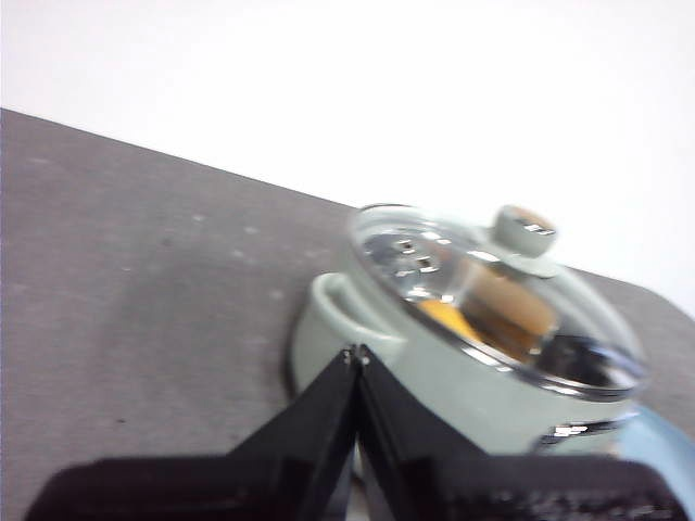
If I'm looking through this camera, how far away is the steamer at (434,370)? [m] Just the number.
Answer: 0.281
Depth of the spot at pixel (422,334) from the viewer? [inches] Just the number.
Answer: 11.1
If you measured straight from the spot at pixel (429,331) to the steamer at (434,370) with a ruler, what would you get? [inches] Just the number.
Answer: 0.9
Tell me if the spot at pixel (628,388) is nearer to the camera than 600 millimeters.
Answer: Yes.
